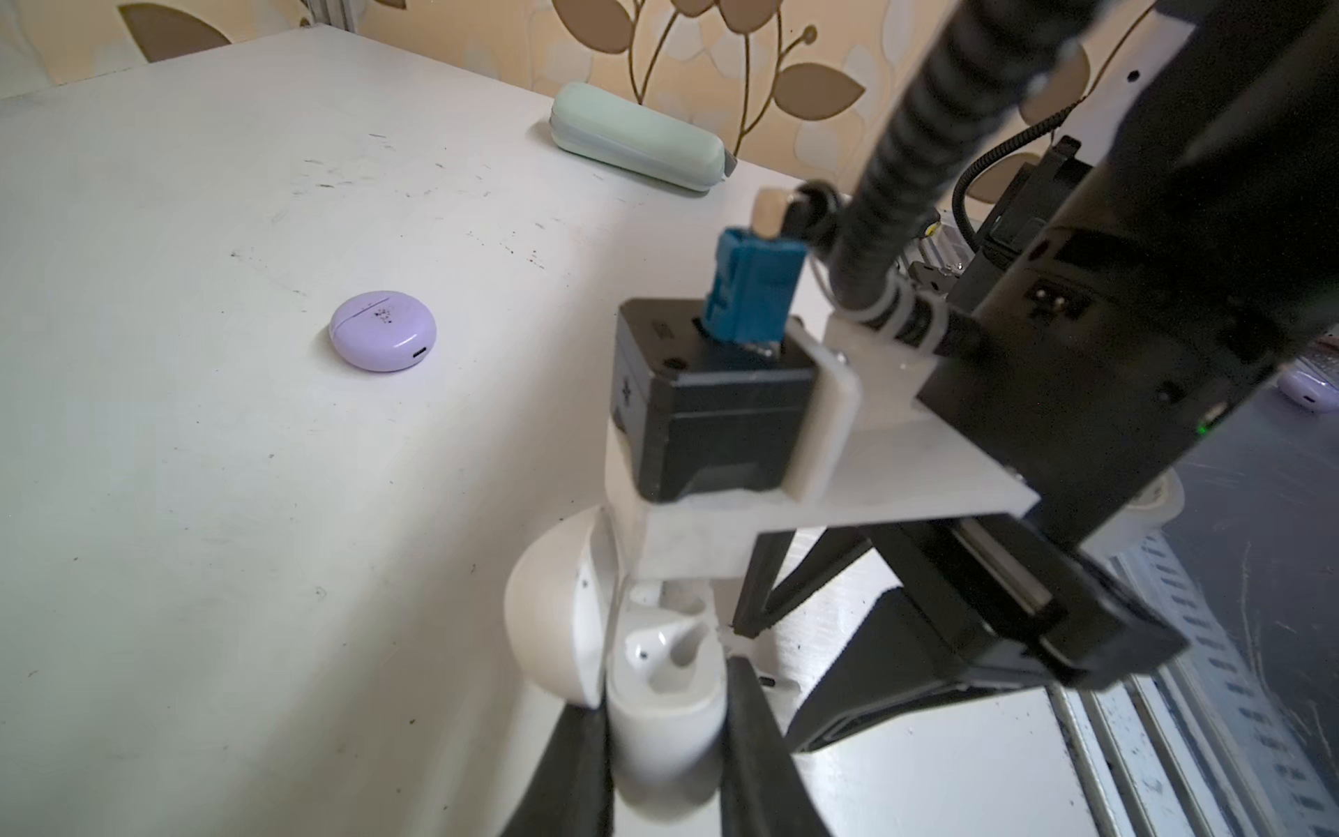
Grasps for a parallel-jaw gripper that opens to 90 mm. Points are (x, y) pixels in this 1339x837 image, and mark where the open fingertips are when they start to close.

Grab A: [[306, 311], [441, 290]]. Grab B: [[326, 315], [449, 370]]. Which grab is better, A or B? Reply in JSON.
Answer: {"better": "B", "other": "misses"}

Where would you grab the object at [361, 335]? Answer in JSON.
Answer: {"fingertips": [[311, 353], [457, 331]]}

